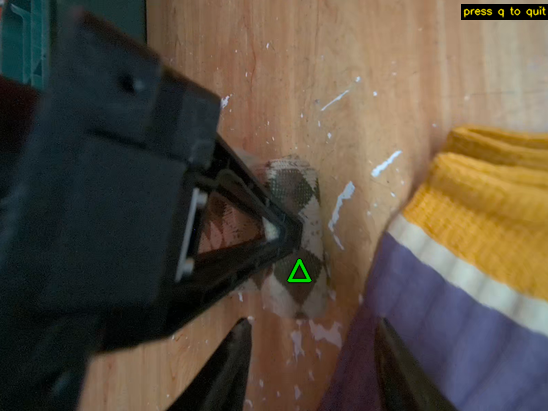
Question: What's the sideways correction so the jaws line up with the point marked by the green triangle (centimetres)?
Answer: 0.4cm left

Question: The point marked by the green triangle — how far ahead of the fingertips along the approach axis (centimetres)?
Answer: 3.8cm

